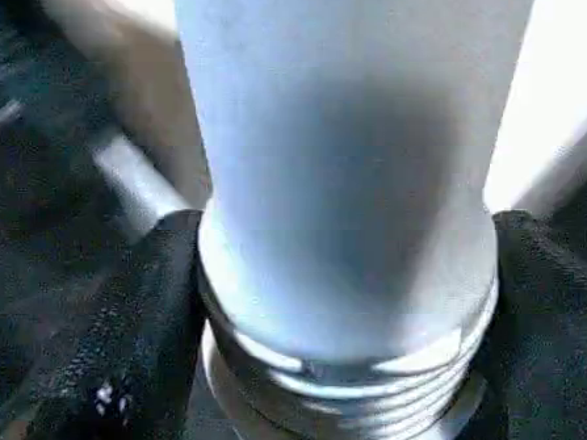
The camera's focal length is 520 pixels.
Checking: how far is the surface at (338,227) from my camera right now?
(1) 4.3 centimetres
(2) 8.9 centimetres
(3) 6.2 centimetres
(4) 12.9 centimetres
3
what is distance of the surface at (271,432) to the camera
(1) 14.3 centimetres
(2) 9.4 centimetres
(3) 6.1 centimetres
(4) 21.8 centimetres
2
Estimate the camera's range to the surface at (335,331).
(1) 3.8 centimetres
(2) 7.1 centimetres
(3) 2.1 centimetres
2
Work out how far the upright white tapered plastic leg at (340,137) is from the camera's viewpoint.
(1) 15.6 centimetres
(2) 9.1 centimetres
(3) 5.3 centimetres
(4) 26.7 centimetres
3
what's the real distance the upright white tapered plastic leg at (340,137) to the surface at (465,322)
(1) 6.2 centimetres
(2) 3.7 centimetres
2
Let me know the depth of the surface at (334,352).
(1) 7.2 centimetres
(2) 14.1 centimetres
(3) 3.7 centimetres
1
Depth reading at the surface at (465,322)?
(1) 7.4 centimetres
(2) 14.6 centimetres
1
